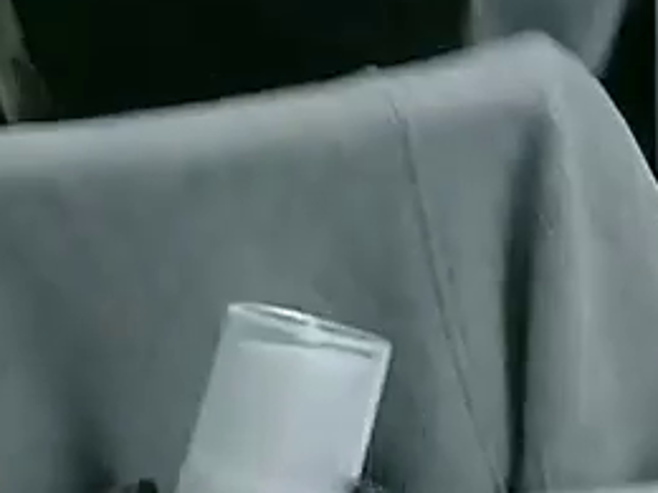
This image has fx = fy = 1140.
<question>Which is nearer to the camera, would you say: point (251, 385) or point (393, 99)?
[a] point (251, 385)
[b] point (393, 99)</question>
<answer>a</answer>
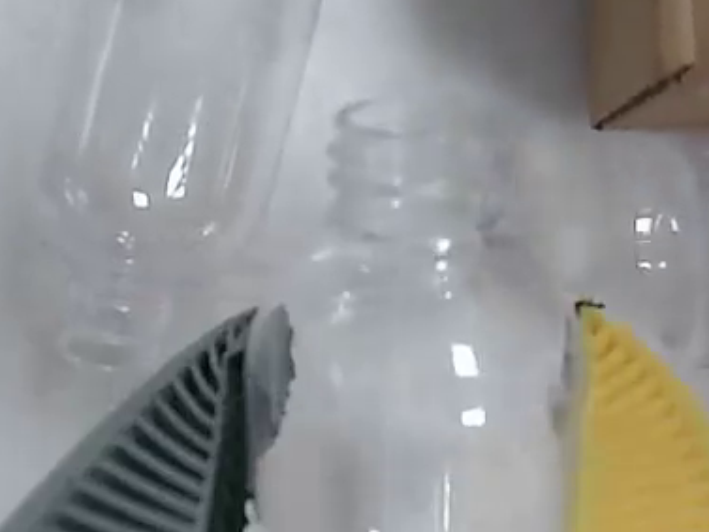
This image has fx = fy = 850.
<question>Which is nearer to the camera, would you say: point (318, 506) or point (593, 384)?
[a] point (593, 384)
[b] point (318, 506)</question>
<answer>a</answer>
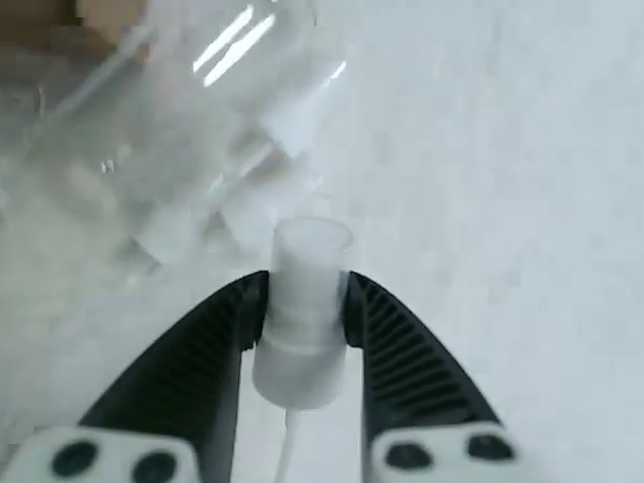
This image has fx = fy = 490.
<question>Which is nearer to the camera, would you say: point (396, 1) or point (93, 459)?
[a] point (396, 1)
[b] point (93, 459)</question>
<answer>b</answer>
